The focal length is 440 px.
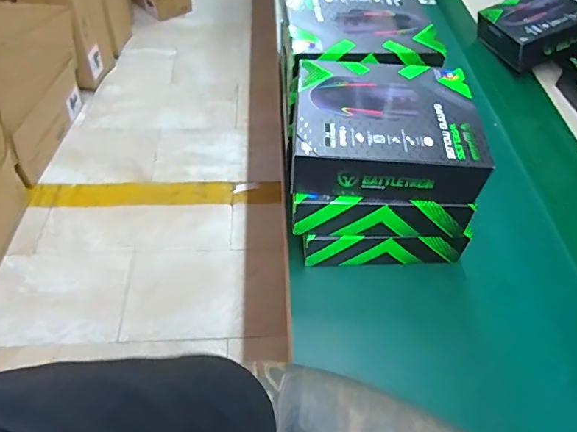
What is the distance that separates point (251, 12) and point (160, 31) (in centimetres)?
45.0

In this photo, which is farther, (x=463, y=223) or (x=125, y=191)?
(x=125, y=191)

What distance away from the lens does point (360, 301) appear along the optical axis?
0.52 metres

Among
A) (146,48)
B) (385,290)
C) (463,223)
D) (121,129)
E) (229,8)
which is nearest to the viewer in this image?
(463,223)

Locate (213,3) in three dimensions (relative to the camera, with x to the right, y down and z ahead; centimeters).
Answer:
(-38.3, -109.8, 230.8)

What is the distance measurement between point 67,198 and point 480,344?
4.521 feet

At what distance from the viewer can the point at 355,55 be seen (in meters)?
0.51

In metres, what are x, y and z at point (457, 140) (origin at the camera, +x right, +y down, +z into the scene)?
(0.159, -0.071, 0.413)

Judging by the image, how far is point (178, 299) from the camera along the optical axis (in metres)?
1.34

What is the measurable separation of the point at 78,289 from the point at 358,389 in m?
1.19

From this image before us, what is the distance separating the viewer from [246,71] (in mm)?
1907

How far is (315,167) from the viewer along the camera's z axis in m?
0.41

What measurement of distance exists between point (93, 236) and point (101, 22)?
0.87m

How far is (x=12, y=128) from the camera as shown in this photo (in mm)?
1333

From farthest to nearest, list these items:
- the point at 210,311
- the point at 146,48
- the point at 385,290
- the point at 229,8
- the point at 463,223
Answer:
the point at 229,8
the point at 146,48
the point at 210,311
the point at 385,290
the point at 463,223

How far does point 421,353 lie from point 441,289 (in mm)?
77

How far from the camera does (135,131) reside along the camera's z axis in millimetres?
1706

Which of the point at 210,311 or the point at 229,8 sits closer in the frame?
the point at 210,311

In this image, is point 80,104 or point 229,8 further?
point 229,8

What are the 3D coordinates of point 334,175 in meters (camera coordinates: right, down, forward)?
(0.044, -0.038, 0.420)

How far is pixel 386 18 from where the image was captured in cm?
56.2

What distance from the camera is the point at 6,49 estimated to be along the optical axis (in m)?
1.26

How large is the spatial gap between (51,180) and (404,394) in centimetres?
143.4
